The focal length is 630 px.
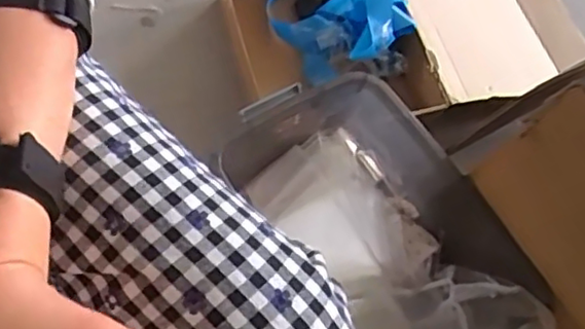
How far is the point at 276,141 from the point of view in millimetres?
905

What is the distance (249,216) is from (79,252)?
0.091 m

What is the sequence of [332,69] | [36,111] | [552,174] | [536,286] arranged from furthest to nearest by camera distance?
[332,69] > [536,286] > [552,174] > [36,111]

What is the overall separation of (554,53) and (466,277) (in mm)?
483

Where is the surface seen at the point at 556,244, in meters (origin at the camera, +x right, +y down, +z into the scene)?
(0.273, 0.082, 0.702)

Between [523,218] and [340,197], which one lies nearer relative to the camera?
[523,218]

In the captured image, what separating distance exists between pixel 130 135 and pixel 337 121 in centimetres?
52.7

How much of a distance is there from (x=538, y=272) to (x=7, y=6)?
2.073 feet

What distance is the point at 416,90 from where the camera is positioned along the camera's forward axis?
1023 millimetres

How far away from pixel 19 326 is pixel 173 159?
13.5cm

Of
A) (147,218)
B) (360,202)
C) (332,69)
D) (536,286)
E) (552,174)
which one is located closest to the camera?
(147,218)

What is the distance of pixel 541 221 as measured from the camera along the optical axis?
707mm

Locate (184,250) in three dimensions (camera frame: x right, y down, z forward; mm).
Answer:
(-54, 43, 316)

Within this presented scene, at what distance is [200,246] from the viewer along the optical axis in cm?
31.9

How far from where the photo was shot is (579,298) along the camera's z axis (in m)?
0.700

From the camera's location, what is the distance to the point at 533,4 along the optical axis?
1154mm

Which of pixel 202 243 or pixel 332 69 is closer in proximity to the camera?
pixel 202 243

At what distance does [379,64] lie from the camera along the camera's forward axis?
1.036 meters

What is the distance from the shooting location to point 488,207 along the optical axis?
763 mm

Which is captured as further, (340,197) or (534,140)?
(340,197)

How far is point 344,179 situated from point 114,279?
1.866 feet

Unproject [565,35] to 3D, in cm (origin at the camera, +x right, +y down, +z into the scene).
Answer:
(45.9, -22.0, 112.5)

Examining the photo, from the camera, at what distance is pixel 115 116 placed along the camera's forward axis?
348 mm
